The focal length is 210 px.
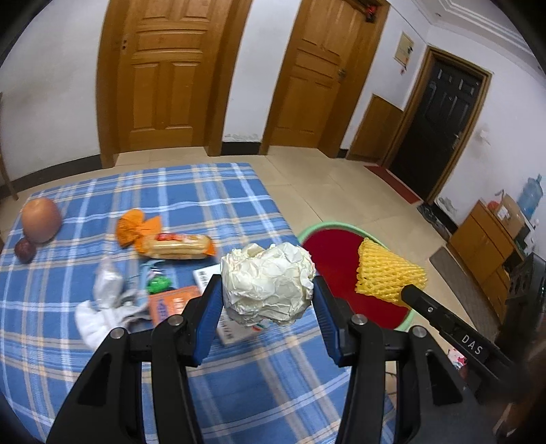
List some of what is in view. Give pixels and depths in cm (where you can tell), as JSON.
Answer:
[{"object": "bin", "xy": [328, 246], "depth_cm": 41.0}, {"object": "apple", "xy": [40, 220]}, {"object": "blue plaid table", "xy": [205, 191], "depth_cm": 34.1}, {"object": "dark date", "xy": [25, 249]}, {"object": "white leaflet", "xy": [232, 328], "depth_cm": 17.9}, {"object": "crumpled white paper ball", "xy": [268, 283], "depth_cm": 10.1}]

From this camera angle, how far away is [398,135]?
7.270 ft

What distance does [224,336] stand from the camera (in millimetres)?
170

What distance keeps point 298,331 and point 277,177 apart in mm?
1441

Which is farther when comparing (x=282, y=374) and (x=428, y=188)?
(x=428, y=188)

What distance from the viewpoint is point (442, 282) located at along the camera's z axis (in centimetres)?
113.7

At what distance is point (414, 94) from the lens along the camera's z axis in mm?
1813

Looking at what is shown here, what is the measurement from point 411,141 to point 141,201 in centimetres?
301.3

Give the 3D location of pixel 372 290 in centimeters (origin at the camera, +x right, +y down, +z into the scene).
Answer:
(8.9, 5.6, 16.2)

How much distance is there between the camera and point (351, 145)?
7.205 feet

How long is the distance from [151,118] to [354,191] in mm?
1824

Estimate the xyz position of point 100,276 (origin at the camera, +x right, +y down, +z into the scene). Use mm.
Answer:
(-148, 44, 135)

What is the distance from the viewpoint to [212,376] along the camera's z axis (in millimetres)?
153

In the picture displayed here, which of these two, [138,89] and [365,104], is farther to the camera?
[365,104]

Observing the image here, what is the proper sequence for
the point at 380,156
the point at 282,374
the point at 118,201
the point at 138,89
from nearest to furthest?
the point at 282,374 < the point at 118,201 < the point at 138,89 < the point at 380,156

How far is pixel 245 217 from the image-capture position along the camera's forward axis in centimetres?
31.7

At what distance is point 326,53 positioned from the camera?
143.7 centimetres

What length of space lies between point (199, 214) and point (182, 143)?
5.208 feet
